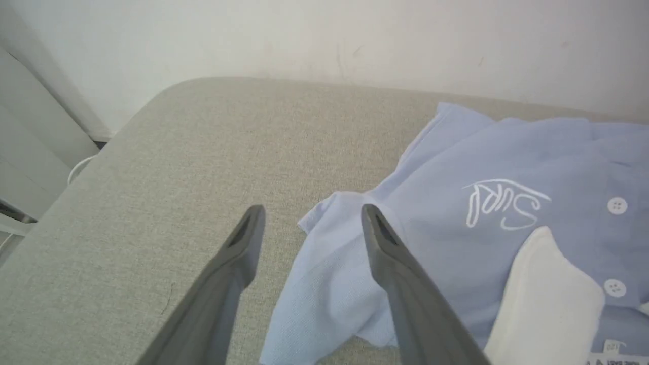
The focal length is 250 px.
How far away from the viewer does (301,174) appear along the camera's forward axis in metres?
0.249

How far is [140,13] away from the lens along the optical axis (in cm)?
47.2

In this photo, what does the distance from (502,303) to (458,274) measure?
0.034 metres

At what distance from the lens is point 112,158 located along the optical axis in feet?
0.967

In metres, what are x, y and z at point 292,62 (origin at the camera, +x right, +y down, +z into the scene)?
(-0.067, -0.273, 0.510)

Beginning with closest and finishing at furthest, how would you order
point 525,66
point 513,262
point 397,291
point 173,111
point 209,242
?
1. point 397,291
2. point 513,262
3. point 209,242
4. point 173,111
5. point 525,66

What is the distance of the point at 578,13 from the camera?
14.06 inches

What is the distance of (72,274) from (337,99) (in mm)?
337

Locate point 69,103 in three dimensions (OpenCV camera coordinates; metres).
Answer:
(-0.774, -0.277, 0.710)

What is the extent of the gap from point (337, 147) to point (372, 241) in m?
0.194

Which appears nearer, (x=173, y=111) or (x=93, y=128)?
(x=173, y=111)

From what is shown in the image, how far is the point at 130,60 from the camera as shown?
562 millimetres

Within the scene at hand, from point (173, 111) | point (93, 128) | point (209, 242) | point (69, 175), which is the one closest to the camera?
point (209, 242)

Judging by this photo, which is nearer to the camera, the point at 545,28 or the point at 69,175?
the point at 545,28

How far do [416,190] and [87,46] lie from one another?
0.798 meters

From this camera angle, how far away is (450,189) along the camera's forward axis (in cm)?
18.8

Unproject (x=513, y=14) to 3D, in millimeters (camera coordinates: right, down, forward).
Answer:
(302, -289, 378)

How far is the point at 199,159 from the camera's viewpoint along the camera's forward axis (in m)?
0.272

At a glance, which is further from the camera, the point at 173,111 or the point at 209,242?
the point at 173,111

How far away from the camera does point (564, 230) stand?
0.180 m

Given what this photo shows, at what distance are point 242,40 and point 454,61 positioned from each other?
0.410 meters

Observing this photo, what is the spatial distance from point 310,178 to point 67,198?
0.271 m

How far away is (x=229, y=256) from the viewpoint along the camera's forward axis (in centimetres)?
7.6
